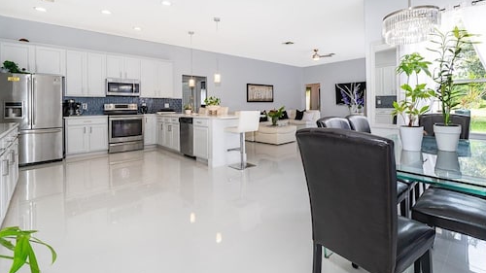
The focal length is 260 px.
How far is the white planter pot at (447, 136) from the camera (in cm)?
196.0
